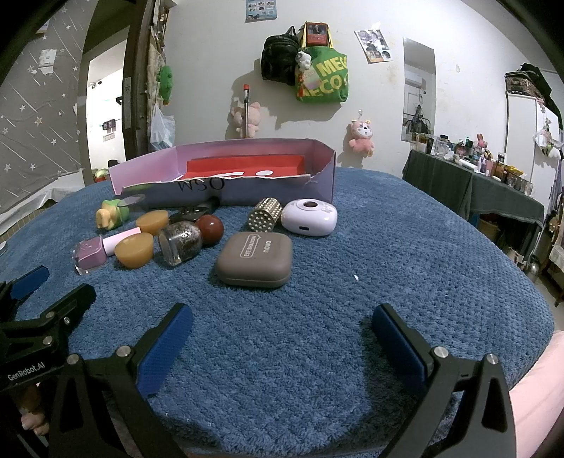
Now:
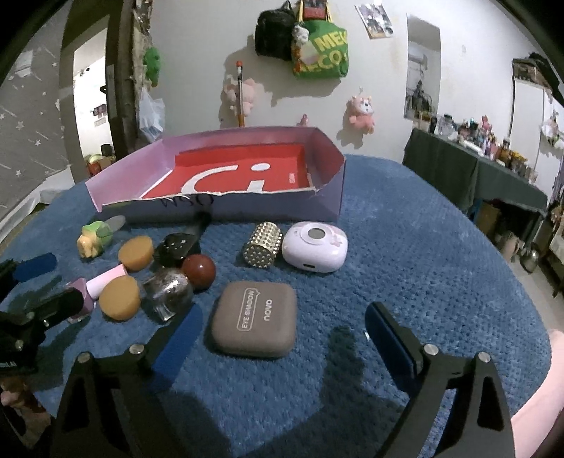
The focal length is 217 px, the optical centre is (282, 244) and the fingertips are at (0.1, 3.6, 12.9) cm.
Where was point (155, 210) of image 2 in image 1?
[171, 196]
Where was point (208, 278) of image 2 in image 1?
[216, 235]
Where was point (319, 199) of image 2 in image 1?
[313, 186]
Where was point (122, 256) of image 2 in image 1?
[139, 223]
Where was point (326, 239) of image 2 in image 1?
[318, 207]
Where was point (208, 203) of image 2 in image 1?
[219, 187]
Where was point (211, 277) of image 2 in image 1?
[219, 234]
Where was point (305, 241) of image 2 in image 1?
[301, 208]
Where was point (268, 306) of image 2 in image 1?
[268, 244]
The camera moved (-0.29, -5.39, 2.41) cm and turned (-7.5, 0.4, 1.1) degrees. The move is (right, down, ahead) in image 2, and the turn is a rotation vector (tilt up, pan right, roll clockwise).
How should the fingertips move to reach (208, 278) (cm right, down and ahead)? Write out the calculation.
In image 1: (216, 235)
Lens distortion: small
Corrected for the turn = (216, 235) rotated by (7.5, -0.4, -1.1) degrees = (213, 207)
Parallax in y = 207 − 278 = -71 px
Pixels from centre = 207 − 244 = -37 px
Depth = (focal length × move down − pixels from centre × move ahead) ÷ parallax = (217 × (-5.39) − (-37) × 2.41) ÷ (-71) = (-1169.63 − (-89.17)) ÷ (-71) = -1080.46 ÷ (-71) = 15.2 cm
Right of the camera ≈ -5.5 cm
Down from the camera ≈ 2.5 cm
From the fingertips = (right, down, depth) − fingertips = (-5.5, 2.5, 15.2) − (0.1, 3.6, 12.9) = (-5.6, -1.1, 2.3) cm
Between the fingers? no
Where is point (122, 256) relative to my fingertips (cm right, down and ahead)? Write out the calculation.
In image 1: (139, 223)
Lens distortion: too large to triangulate
Estimated depth ≈ 15.7 cm
Right of the camera ≈ -14.6 cm
Down from the camera ≈ 1.1 cm
From the fingertips = (right, down, depth) − fingertips = (-14.6, 1.1, 15.7) − (0.1, 3.6, 12.9) = (-14.7, -2.5, 2.8) cm
Between the fingers? no
